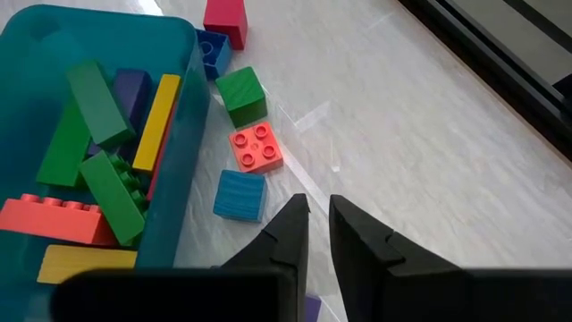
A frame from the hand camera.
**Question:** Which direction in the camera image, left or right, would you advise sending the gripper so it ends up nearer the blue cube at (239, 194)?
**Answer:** Left

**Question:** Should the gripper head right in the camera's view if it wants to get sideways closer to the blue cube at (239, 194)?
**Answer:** No

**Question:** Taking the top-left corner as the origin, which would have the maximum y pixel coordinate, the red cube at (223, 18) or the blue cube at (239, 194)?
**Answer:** The blue cube

